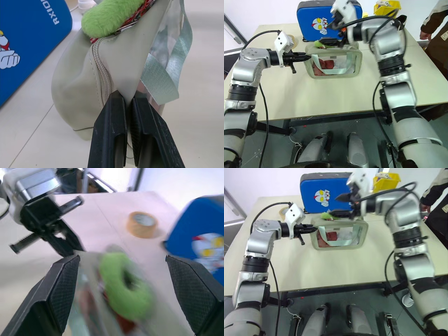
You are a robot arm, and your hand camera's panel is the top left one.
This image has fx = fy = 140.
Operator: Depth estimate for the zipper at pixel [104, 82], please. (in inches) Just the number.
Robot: 4.1
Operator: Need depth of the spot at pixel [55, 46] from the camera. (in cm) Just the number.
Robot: 38.3
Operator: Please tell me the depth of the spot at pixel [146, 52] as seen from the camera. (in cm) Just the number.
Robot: 9.1
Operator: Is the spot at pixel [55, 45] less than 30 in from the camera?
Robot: Yes
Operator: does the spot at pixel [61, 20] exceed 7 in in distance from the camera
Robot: Yes
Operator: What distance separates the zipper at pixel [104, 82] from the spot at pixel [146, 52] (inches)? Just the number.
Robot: 1.5
